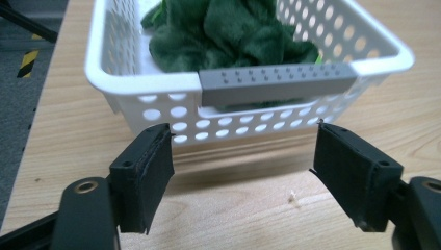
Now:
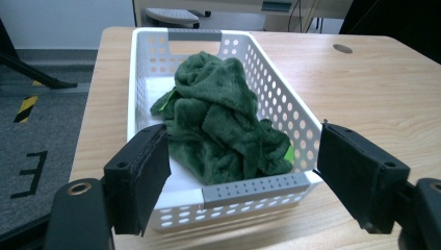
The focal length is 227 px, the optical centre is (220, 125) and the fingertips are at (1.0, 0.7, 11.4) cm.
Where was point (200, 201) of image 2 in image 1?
[197, 88]
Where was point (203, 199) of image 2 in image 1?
[201, 86]
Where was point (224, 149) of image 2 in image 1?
[233, 58]
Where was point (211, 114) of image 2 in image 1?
[216, 4]
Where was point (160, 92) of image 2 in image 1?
[155, 2]
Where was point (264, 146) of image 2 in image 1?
[286, 54]
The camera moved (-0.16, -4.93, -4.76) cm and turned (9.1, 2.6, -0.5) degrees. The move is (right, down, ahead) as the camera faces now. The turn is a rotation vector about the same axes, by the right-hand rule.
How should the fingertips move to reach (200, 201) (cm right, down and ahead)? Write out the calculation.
Match in image 1: (197, 88)
Lens distortion: small
Without the rotation = (197, 88) rotated by (-9.1, -2.6, 0.5) degrees = (187, 124)
Parallax in y = 124 - 201 = -77 px
Pixels from centre = 124 - 125 = -1 px
Depth = (focal length * move down - pixels from centre * move ahead) / parallax = (227 * (-4.93) - (-1) * (-4.76)) / (-77) = (-1119.11 - 4.76) / (-77) = -1123.87 / (-77) = 14.6 cm
Right of the camera = (x - centre x) * depth / focal length = (200 - 220) * 14.6 / 227 = -1.3 cm
Down from the camera = (y - centre y) * depth / focal length = (201 - 125) * 14.6 / 227 = 4.9 cm
From the fingertips = (right, down, depth) - fingertips = (-1.3, 4.9, 14.6) - (1.0, 0.7, 11.4) = (-2.3, 4.2, 3.2) cm
If I closed now, would that point be between the fingertips? no
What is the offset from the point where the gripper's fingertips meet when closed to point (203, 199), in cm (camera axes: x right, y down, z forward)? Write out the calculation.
Match in image 1: (201, 86)
Lens distortion: small
Without the rotation = (201, 86) rotated by (-9.1, -2.6, 0.5) degrees = (191, 122)
Parallax in y = 122 - 199 = -77 px
Pixels from centre = 122 - 125 = -3 px
Depth = (focal length * move down - pixels from centre * move ahead) / parallax = (227 * (-4.93) - (-3) * (-4.76)) / (-77) = (-1119.11 - 14.28) / (-77) = -1133.39 / (-77) = 14.7 cm
Right of the camera = (x - centre x) * depth / focal length = (203 - 220) * 14.7 / 227 = -1.1 cm
Down from the camera = (y - centre y) * depth / focal length = (199 - 125) * 14.7 / 227 = 4.8 cm
From the fingertips = (right, down, depth) - fingertips = (-1.1, 4.8, 14.7) - (1.0, 0.7, 11.4) = (-2.1, 4.1, 3.3) cm
If I closed now, would that point be between the fingertips? no
